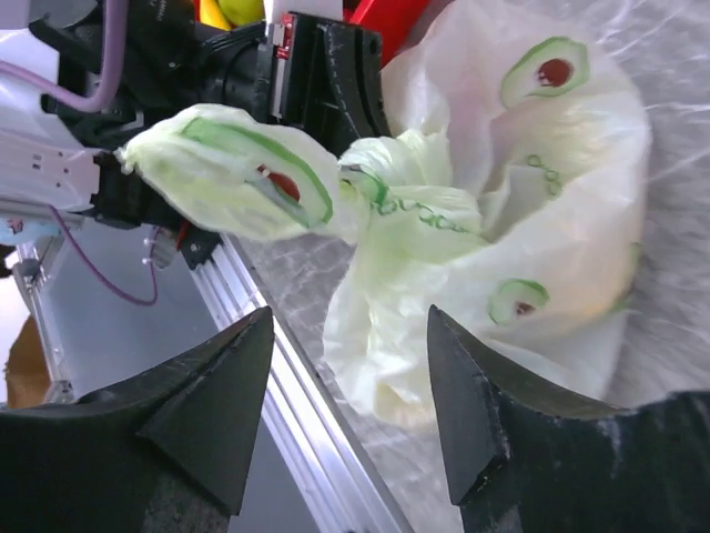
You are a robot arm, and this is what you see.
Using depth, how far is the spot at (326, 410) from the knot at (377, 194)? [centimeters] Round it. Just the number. 32
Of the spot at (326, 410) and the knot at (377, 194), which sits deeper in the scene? spot at (326, 410)
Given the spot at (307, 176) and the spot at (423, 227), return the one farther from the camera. spot at (423, 227)
